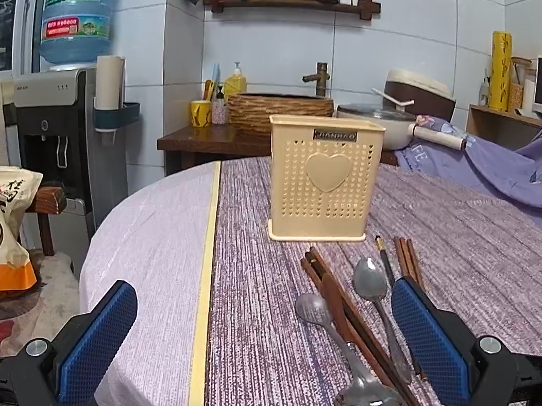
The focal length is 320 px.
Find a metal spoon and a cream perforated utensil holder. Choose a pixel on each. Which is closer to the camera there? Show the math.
Metal spoon: at (367, 402), depth ≈ 16.5 cm
Cream perforated utensil holder: at (324, 160), depth ≈ 37.5 cm
Compare the depths: 16.5 < 37.5
Answer: metal spoon
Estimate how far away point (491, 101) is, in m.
1.097
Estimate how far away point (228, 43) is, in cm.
132.9
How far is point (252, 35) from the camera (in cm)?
130.5
